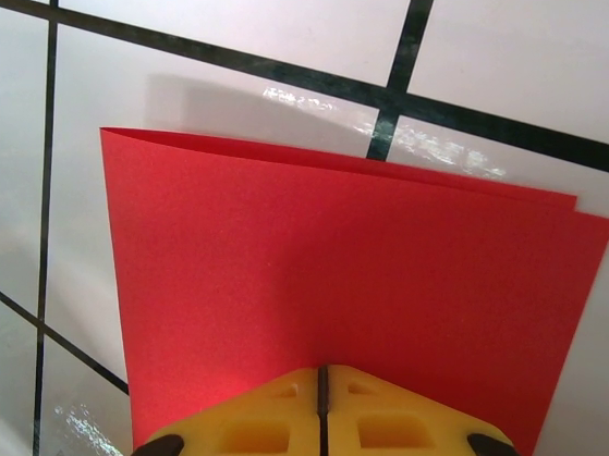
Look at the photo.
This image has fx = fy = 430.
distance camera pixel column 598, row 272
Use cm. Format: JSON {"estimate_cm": 6.6}
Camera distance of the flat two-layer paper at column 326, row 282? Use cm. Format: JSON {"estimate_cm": 8.5}
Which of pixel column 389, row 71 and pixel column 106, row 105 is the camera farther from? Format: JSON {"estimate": "pixel column 106, row 105"}
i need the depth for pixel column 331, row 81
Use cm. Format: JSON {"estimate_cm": 8.2}
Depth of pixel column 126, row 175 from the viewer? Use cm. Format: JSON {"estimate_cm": 9.6}
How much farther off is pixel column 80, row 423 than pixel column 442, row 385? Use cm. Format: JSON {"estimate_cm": 6.9}
